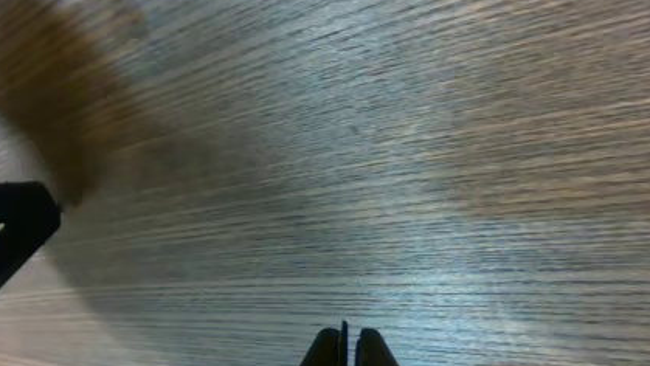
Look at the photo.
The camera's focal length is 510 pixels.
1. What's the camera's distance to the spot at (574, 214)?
9.5 cm
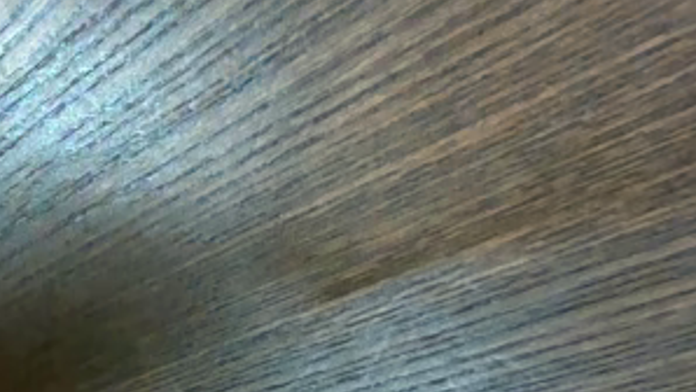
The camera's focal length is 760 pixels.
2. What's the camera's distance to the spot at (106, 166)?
10.8 cm
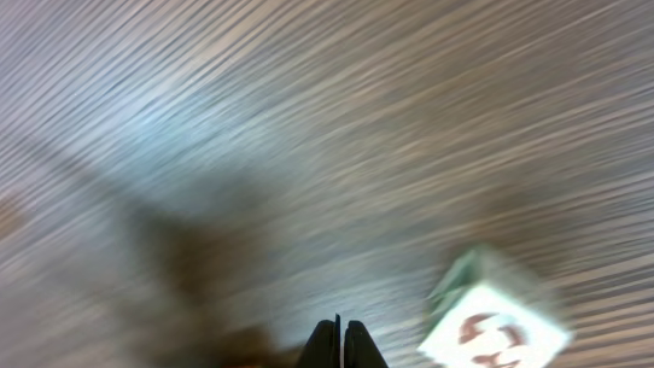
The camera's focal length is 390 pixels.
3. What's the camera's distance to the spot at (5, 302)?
22.9 cm
